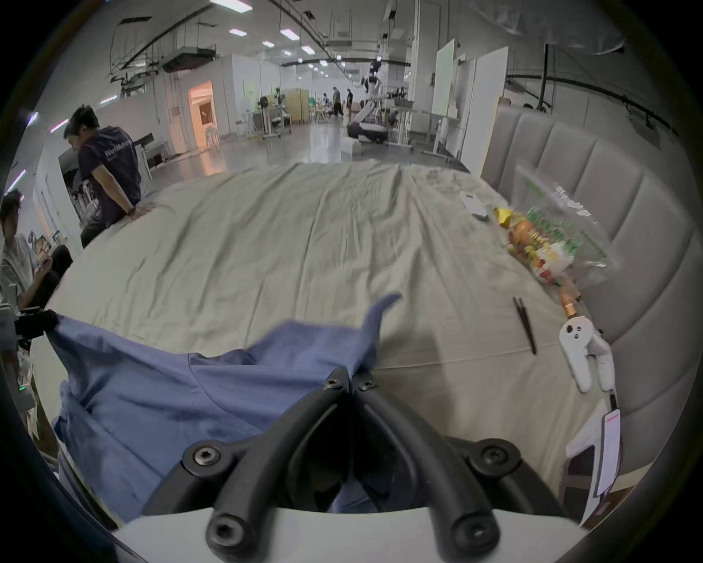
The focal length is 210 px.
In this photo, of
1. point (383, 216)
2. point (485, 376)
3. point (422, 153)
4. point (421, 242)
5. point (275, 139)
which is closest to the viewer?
point (485, 376)

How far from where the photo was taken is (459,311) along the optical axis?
0.271 metres

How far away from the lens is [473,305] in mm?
278

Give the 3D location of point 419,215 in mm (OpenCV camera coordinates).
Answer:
(153, -149, 440)

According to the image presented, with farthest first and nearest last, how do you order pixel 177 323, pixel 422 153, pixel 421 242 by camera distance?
pixel 422 153 > pixel 421 242 > pixel 177 323

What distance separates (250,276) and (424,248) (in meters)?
0.305

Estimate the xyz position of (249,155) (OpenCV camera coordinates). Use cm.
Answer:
(-185.9, -227.9, 301.7)

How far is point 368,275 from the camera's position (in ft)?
1.036

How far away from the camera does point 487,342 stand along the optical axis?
0.238 metres

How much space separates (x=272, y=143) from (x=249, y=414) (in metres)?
4.702

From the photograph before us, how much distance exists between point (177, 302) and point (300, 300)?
21.9cm

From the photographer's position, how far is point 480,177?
70.3 cm

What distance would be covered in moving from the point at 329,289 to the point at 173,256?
365 mm

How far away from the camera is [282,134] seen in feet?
13.344

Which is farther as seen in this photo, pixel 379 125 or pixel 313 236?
pixel 379 125

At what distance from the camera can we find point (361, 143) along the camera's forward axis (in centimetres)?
305.4

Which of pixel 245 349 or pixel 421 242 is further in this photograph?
pixel 421 242

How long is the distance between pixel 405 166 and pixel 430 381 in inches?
29.39

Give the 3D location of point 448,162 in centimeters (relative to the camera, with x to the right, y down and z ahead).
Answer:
(148.9, -183.1, 265.1)

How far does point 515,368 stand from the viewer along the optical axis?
0.208m

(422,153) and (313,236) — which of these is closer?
(313,236)

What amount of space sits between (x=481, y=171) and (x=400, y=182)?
44.2 centimetres

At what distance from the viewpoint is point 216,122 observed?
168.97 inches
